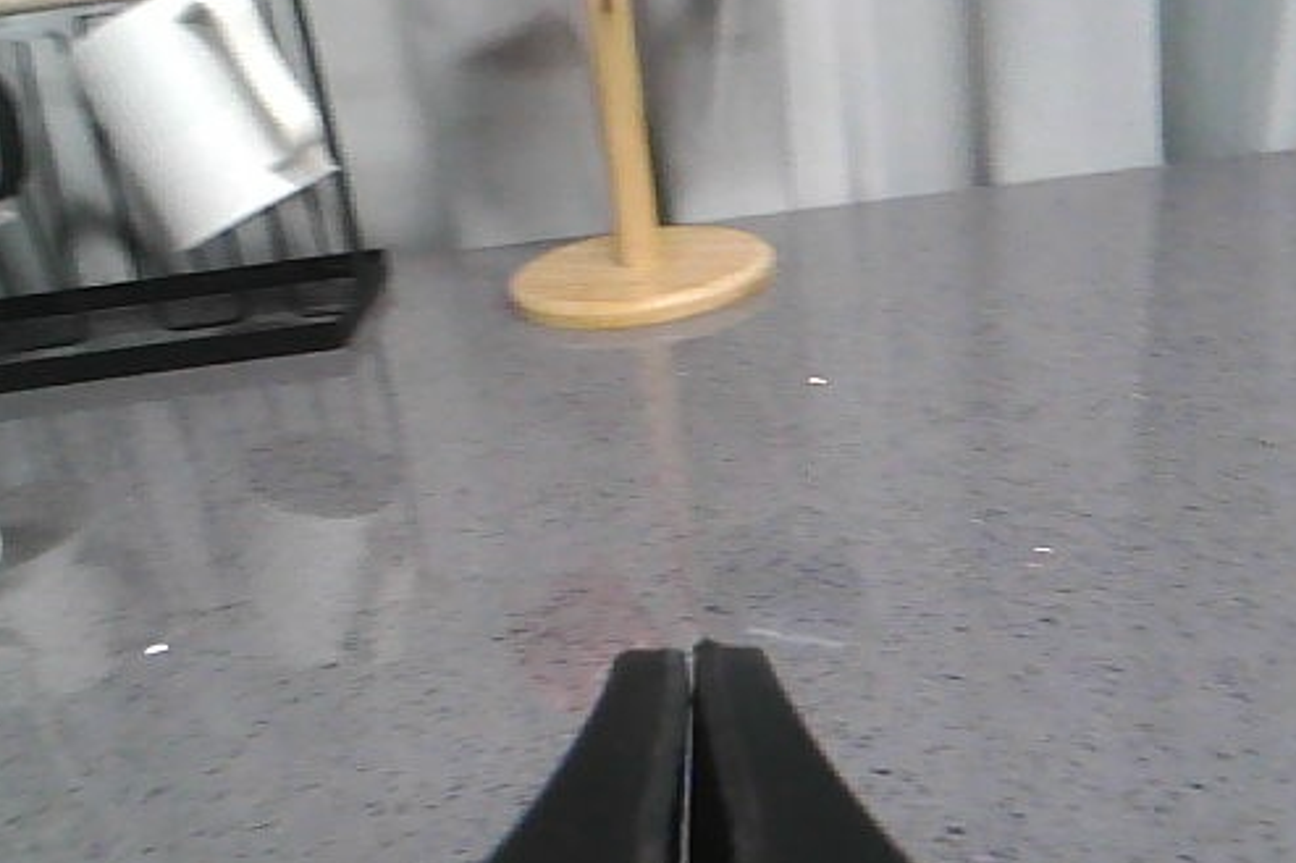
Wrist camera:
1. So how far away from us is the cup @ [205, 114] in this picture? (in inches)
22.6in
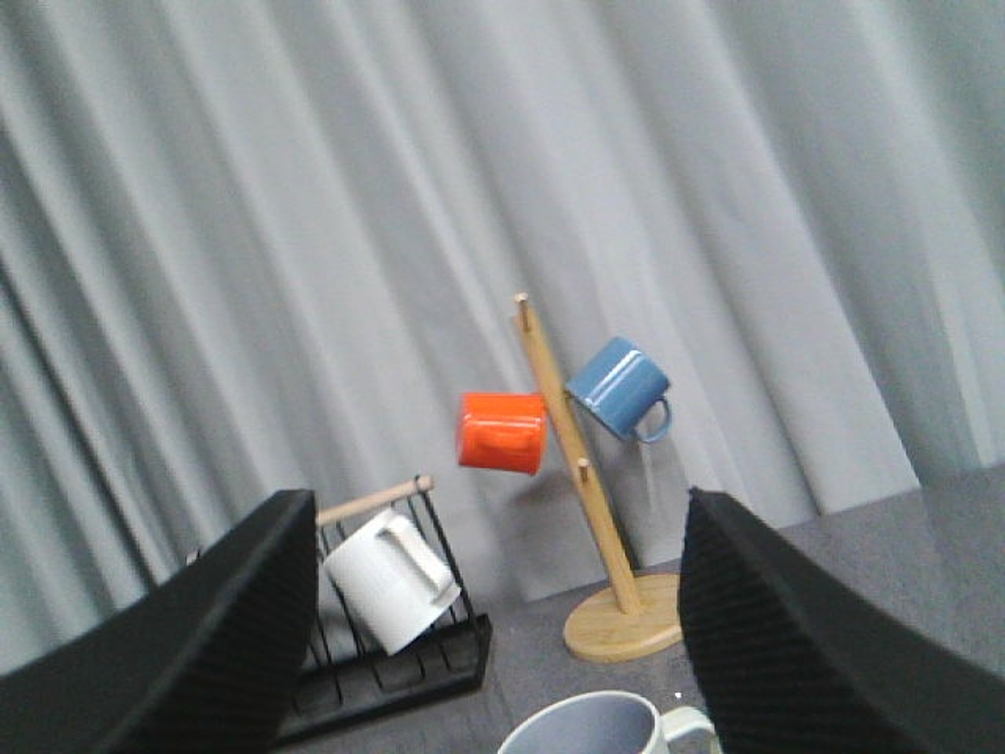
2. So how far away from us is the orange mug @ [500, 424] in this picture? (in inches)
26.5in
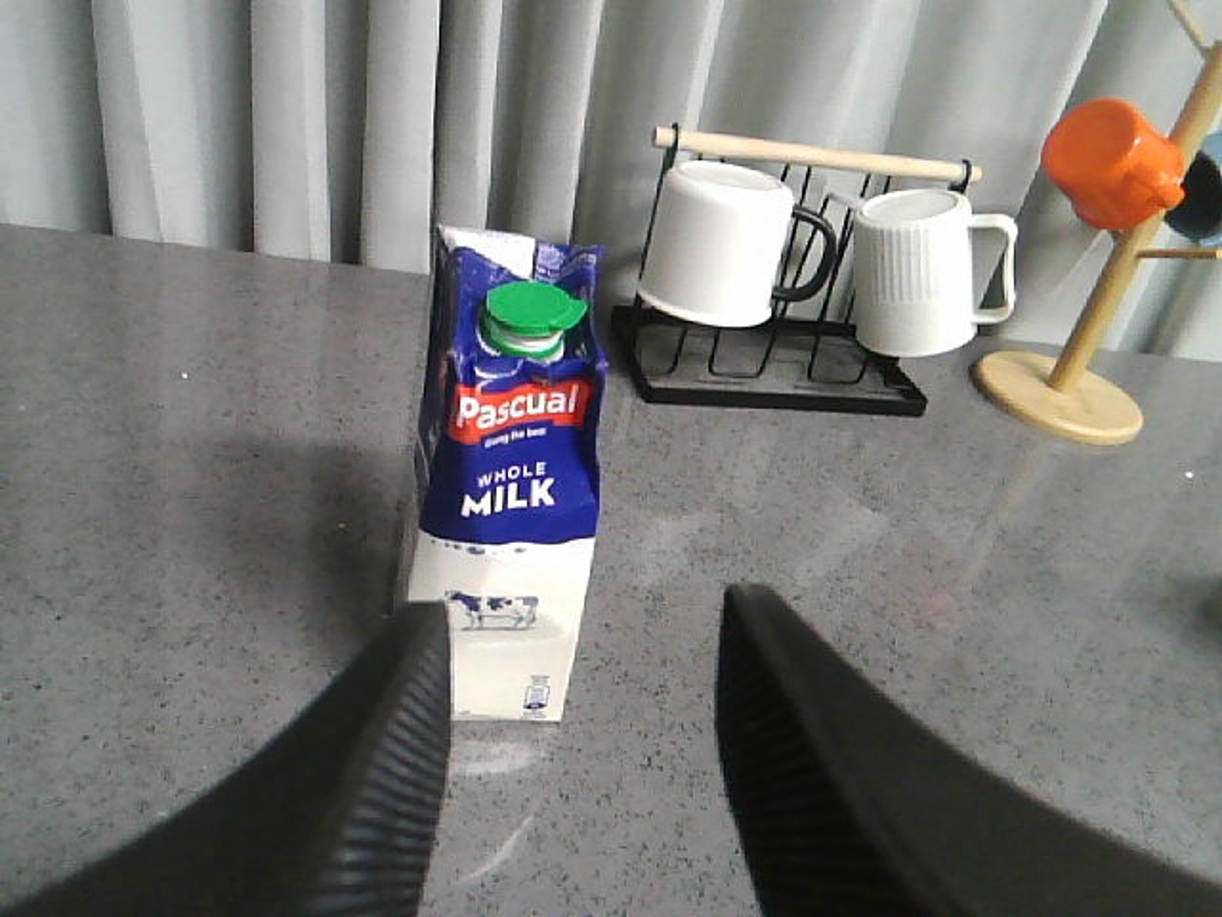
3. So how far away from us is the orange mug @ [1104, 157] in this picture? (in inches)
25.1in
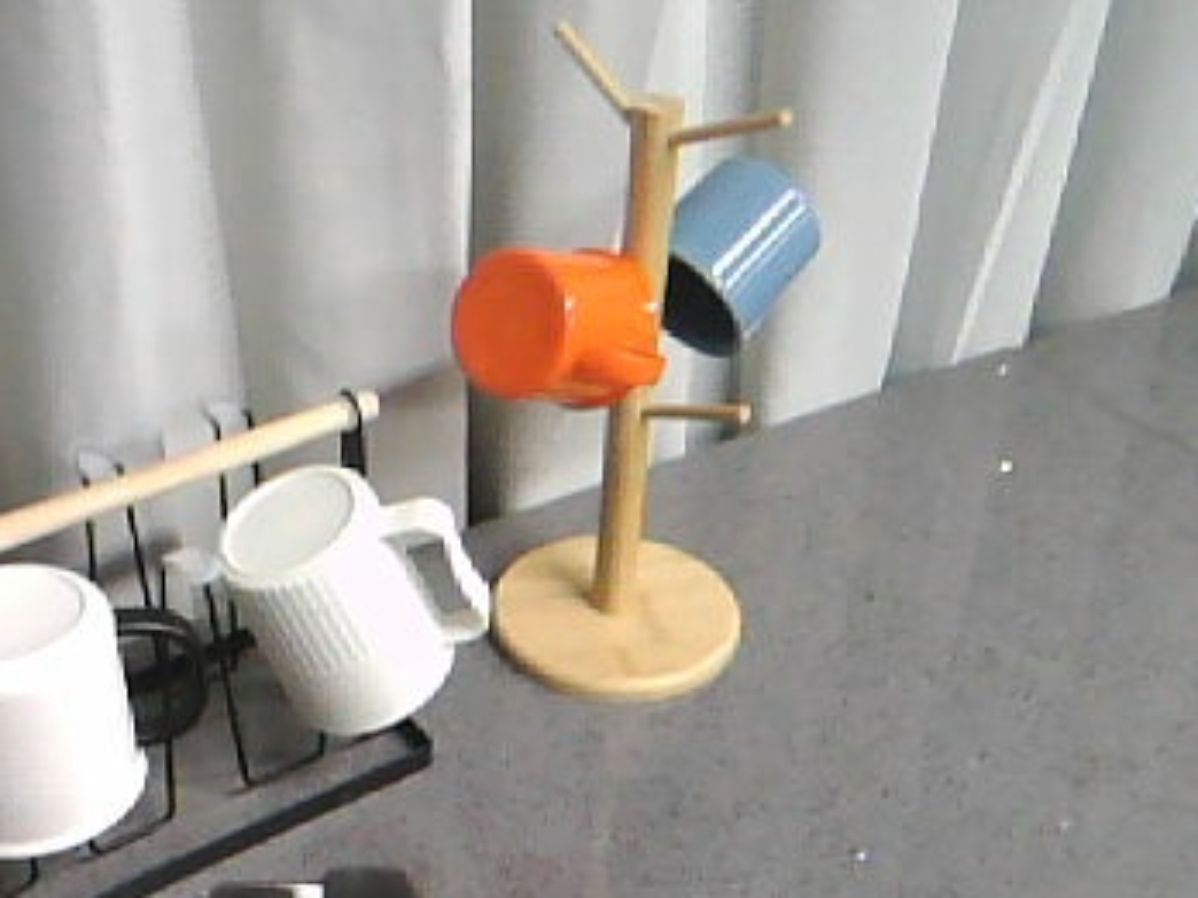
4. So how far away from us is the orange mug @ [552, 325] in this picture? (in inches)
28.4in
